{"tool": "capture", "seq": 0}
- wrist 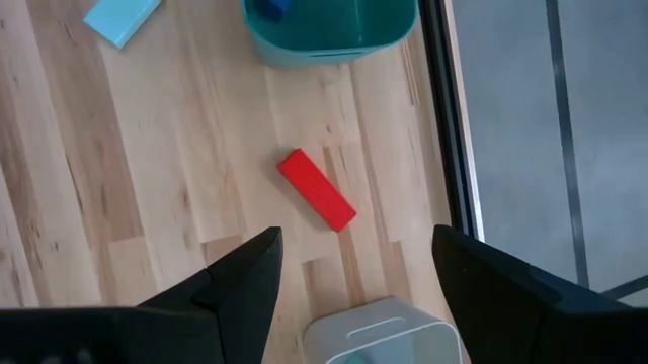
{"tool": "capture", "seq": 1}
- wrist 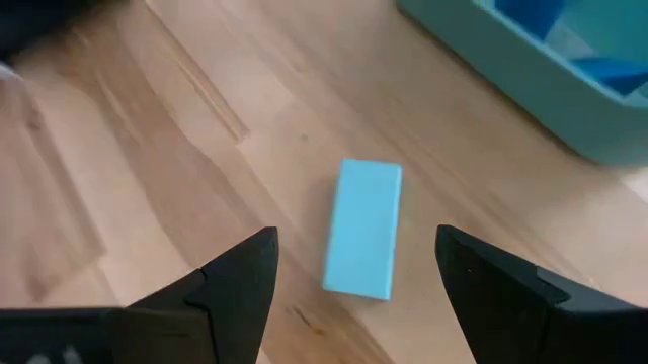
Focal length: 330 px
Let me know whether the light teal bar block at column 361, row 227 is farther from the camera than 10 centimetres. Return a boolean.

True

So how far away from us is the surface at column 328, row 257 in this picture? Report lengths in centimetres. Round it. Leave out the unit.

14

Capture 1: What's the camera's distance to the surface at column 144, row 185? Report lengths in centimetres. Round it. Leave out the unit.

18

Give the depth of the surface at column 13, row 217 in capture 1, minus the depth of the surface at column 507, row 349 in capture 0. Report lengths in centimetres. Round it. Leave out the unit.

12

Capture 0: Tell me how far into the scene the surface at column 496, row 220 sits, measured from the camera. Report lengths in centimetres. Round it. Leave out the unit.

149

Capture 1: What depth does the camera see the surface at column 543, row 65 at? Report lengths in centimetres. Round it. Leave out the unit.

13

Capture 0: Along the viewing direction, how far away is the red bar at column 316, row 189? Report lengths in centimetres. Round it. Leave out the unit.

33

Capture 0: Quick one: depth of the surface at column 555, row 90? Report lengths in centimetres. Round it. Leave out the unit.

158

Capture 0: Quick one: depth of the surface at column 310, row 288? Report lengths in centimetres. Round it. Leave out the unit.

34

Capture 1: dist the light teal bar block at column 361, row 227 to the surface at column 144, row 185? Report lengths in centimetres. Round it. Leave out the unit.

13

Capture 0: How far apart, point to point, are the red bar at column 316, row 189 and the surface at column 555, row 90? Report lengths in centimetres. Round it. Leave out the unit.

173

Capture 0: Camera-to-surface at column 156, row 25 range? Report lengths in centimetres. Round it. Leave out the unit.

29

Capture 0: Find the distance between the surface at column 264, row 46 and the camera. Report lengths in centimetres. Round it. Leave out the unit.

25

